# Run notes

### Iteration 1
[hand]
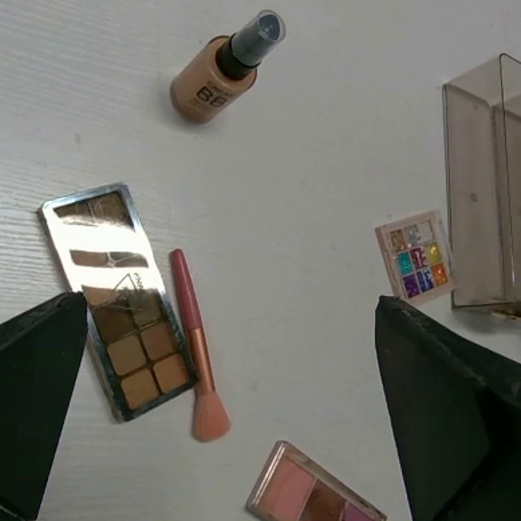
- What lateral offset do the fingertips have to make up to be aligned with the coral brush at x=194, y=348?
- left by 2.7 cm

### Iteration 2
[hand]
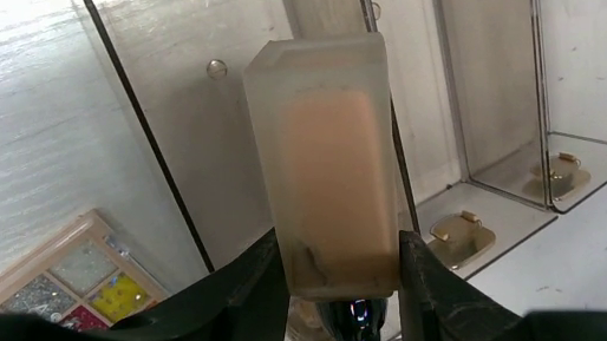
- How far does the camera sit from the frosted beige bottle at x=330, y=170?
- 11.0 cm
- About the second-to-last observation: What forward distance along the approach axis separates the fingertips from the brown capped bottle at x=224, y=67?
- 19.3 cm
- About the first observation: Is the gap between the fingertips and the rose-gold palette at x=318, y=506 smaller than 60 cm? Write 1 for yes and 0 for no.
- 1
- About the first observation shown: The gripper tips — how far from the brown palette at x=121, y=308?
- 16.9 cm
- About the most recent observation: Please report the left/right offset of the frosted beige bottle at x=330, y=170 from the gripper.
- left by 0.2 cm
